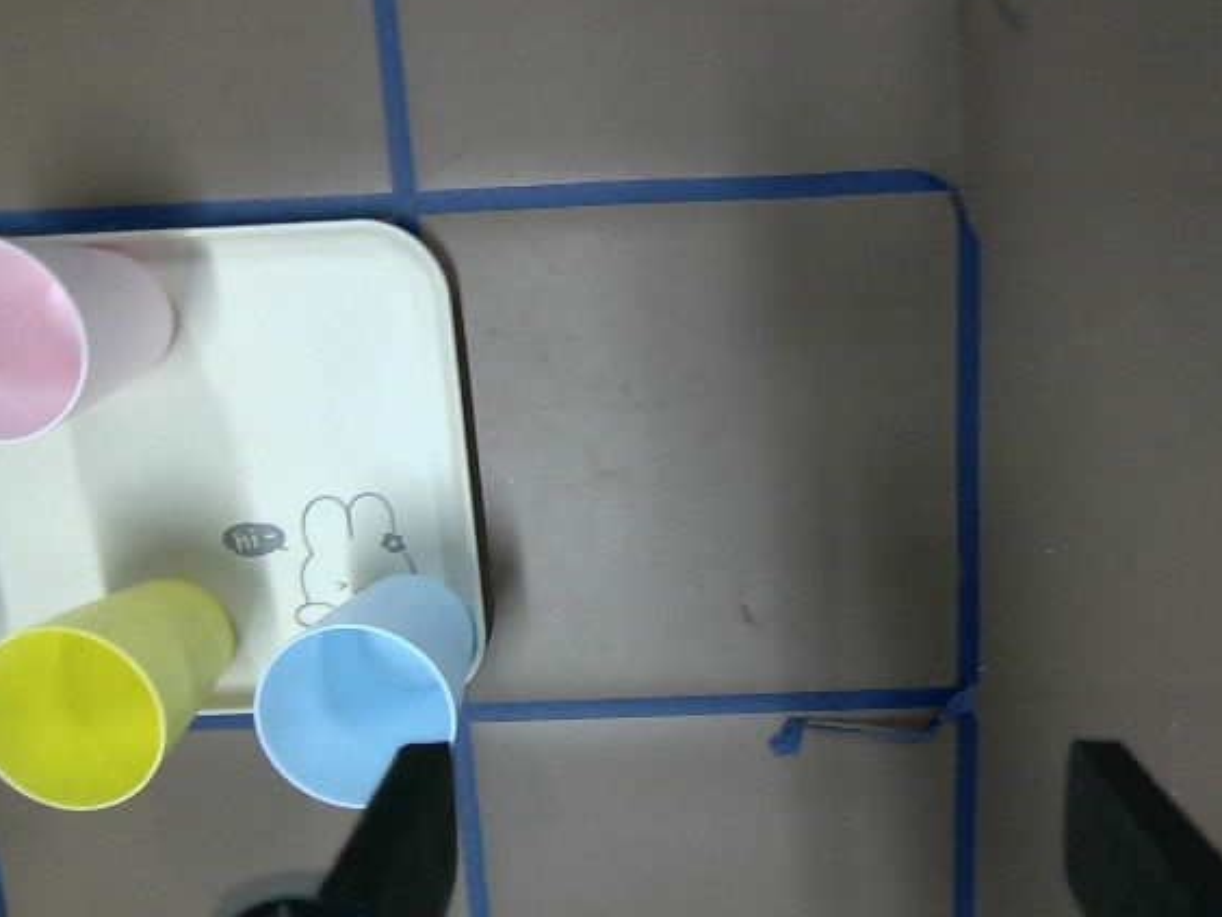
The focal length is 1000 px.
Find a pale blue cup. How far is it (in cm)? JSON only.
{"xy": [367, 683], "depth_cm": 45.6}
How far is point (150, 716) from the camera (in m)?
0.444
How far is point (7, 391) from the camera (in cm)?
39.7
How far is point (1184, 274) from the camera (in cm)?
43.4
